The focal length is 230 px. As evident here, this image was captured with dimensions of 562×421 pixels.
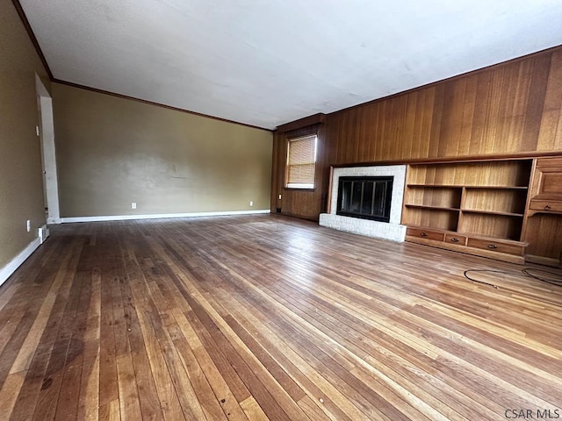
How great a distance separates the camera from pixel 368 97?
4438mm

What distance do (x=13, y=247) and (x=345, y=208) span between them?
4827mm

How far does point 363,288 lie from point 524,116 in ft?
10.6

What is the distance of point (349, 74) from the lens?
11.7 ft

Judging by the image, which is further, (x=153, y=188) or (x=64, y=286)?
(x=153, y=188)

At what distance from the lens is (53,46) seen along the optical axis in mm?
3100

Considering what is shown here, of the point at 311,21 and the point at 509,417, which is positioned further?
the point at 311,21

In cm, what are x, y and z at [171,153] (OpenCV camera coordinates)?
(-256, -135, 540)

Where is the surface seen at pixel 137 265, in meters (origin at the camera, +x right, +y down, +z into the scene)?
(-1.49, 0.57, 2.39)

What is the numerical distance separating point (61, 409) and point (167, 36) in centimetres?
344

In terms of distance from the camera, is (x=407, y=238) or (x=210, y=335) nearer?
(x=210, y=335)

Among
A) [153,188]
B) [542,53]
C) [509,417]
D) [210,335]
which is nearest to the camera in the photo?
[509,417]

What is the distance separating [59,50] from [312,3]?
351 cm

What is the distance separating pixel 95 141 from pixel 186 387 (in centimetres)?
525

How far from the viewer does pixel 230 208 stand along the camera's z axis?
6.58m

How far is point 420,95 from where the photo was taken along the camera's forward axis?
3.91 m

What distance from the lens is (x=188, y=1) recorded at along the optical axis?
2219 mm

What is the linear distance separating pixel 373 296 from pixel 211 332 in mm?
1282

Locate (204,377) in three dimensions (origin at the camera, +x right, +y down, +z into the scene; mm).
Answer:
(-348, 757, 1044)

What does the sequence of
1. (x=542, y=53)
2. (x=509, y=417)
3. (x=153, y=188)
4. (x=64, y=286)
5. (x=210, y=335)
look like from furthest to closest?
(x=153, y=188) → (x=542, y=53) → (x=64, y=286) → (x=210, y=335) → (x=509, y=417)

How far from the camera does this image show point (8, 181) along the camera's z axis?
210 centimetres

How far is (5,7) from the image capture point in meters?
2.11

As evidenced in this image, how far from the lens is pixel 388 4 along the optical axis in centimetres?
221
